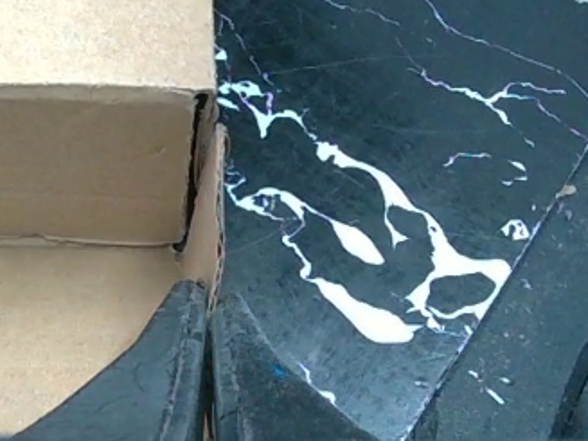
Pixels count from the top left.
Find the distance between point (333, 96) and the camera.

Close to 21.7 cm.

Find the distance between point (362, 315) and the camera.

Close to 18.9 cm.

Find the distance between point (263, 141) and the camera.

Close to 20.7 cm.

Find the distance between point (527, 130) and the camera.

Close to 22.3 cm.

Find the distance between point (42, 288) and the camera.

Close to 17.2 cm.

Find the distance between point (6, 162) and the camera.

Close to 14.8 cm.

